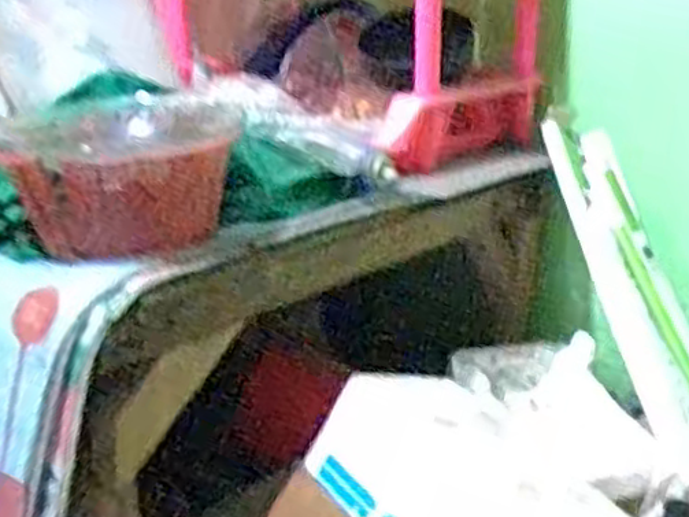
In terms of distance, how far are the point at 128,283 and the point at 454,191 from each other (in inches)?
17.24

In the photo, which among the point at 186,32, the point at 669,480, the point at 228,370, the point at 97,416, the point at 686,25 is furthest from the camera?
the point at 186,32

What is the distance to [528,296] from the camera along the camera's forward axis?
1.25 metres

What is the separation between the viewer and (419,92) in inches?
40.05

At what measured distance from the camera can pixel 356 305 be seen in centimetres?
101.6

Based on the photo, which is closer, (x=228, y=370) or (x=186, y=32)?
(x=228, y=370)

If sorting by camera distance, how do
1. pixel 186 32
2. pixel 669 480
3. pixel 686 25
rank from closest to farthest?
1. pixel 669 480
2. pixel 686 25
3. pixel 186 32

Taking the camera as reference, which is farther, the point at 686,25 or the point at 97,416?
the point at 686,25

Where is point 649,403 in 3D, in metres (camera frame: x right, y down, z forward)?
(0.376, 0.181, 1.082)

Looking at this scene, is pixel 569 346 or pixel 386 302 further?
pixel 569 346

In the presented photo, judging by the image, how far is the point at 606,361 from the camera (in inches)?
48.67

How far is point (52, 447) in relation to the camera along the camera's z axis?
0.75 metres

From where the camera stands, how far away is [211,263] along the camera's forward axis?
2.676ft

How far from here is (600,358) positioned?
48.62 inches

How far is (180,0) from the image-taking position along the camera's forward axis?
122.4cm

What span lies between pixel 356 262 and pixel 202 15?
1.503ft

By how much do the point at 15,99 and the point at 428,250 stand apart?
47.7cm

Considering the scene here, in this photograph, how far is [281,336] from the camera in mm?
932

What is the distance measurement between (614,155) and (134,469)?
27.38 inches

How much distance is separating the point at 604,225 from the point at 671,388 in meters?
0.22

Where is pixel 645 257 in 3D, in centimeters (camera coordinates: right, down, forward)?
(37.5, -0.1, 109.0)

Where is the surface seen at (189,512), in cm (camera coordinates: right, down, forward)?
(-14.0, 23.6, 89.5)

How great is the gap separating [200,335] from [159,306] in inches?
2.45
